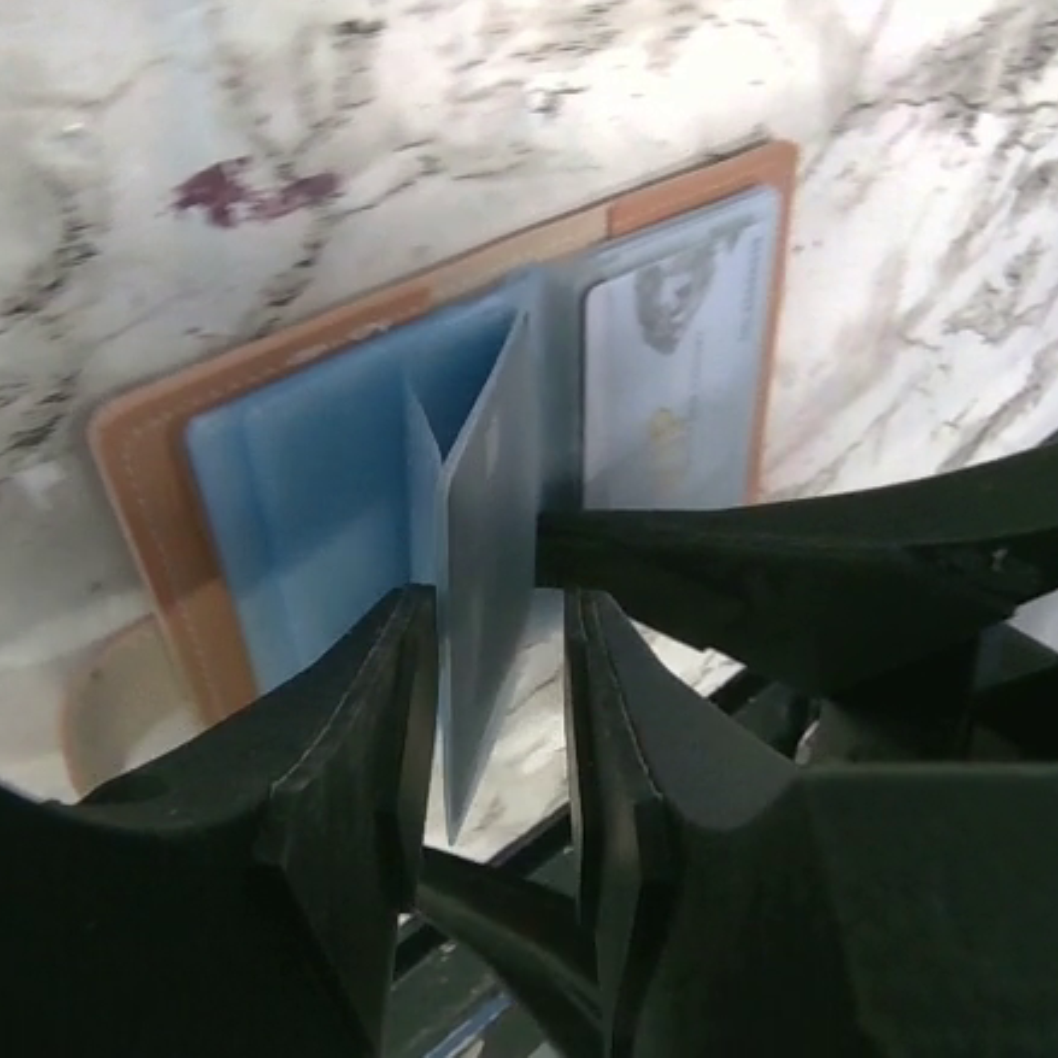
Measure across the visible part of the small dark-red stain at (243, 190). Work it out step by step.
True size ~ 2.4 cm
Edges: (171, 204), (332, 174)
Size in pixels = sqrt((332 - 171)**2 + (204 - 174)**2) = 164 px
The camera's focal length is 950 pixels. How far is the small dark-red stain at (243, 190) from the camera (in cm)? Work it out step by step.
Distance from the camera = focal length * true size / size in pixels = 950 * 2.4 / 164 = 13.9 cm
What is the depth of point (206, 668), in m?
0.17
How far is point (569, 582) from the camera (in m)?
0.21
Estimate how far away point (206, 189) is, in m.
0.13
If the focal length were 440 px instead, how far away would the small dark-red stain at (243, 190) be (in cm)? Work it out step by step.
Distance from the camera = focal length * true size / size in pixels = 440 * 2.4 / 164 = 6.4 cm
